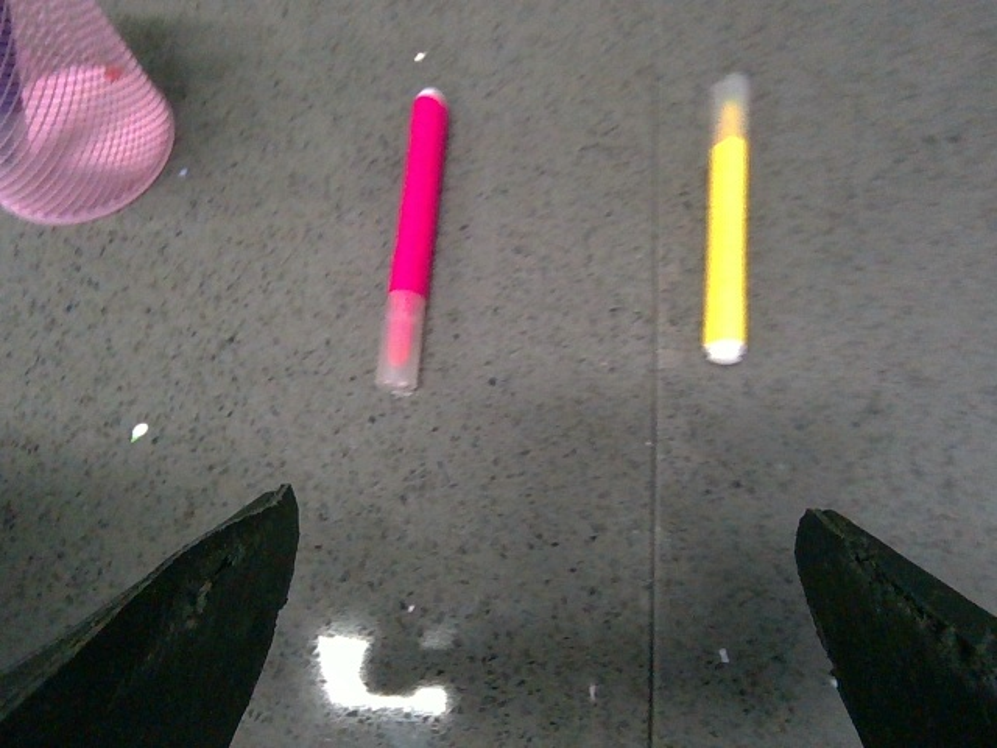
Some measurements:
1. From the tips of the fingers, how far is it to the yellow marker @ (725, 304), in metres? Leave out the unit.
0.164
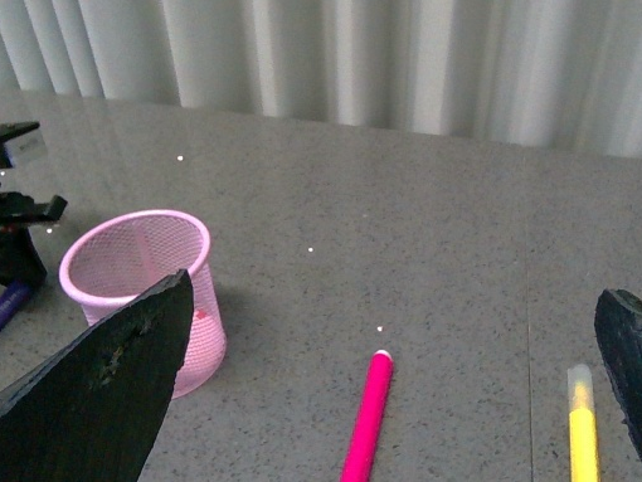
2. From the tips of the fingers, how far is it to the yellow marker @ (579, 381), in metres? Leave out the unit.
0.292
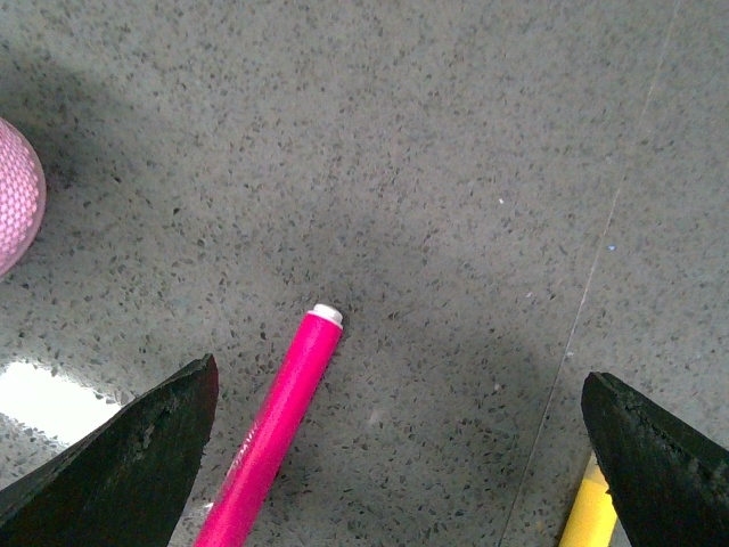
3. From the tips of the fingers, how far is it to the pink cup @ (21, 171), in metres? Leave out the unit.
0.151
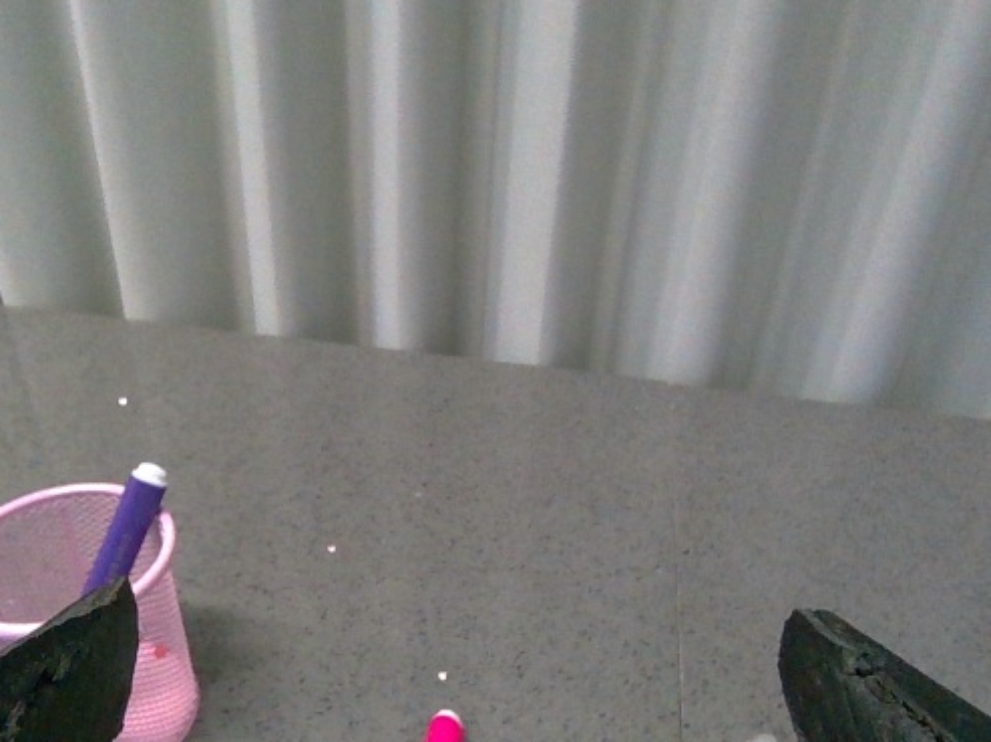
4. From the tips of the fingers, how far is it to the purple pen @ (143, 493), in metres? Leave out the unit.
0.229
